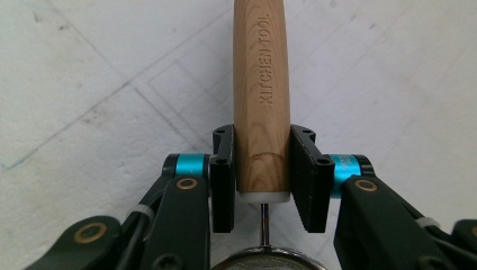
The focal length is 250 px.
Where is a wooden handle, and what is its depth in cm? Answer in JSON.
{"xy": [260, 55], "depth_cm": 9.1}
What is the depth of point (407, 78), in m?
0.156
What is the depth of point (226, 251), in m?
0.110
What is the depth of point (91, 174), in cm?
11.0
